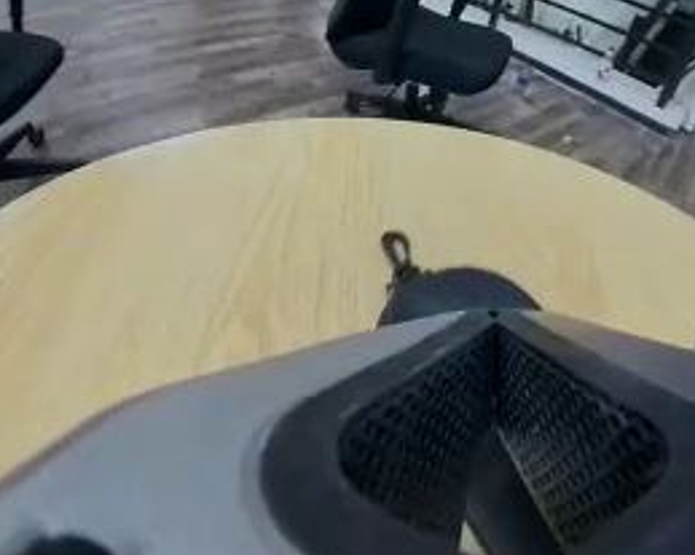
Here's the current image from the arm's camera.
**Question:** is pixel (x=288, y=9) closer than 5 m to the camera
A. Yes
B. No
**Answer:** A

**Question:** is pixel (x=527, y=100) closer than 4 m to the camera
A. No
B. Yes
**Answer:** B

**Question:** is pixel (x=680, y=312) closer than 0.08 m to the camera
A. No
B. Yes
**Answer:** A

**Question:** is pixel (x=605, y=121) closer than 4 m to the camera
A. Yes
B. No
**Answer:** A

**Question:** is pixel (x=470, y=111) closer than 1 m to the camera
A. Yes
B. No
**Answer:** B

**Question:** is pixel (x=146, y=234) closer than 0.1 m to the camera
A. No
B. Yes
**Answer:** A

